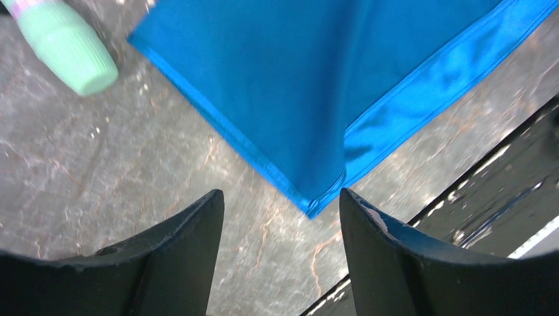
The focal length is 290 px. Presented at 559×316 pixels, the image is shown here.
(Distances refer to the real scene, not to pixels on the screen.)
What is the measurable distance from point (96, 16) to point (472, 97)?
1.180 feet

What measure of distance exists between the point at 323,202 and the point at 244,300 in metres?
0.143

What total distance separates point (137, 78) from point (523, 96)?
0.382 metres

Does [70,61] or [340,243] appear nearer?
[70,61]

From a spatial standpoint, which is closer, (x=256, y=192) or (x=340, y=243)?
(x=256, y=192)

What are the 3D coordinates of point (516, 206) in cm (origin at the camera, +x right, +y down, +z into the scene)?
(26.1, 5.3, 31.6)

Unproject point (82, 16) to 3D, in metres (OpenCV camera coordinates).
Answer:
(-0.171, -0.121, 0.239)

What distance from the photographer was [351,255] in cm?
12.3

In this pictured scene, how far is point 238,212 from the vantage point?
0.293 metres

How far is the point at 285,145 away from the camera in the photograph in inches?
10.98

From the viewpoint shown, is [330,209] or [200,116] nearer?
[200,116]

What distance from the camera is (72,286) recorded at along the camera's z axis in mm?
47

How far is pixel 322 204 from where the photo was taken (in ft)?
0.973

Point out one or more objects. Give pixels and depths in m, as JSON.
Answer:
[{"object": "napkin", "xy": [316, 85], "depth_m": 0.269}, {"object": "tube", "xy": [66, 43], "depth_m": 0.206}]

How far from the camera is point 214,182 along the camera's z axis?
0.284 meters

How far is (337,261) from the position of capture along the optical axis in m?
0.317

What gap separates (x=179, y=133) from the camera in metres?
0.270

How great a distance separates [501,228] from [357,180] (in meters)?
0.183
